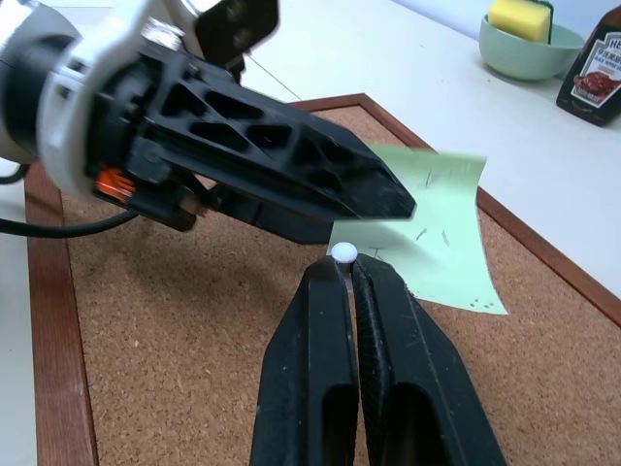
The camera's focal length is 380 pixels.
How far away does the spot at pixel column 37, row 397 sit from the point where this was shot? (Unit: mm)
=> Somewhere near 150mm.
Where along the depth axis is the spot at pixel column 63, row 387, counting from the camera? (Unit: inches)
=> It's roughly 6.0in from the lens.
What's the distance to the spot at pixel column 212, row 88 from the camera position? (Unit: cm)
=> Its depth is about 11.5cm.
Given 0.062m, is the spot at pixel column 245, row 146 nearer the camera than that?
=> nope
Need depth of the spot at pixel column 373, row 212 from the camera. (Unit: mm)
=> Close to 123mm.
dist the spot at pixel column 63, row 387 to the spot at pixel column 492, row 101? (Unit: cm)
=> The distance is about 49.1cm.
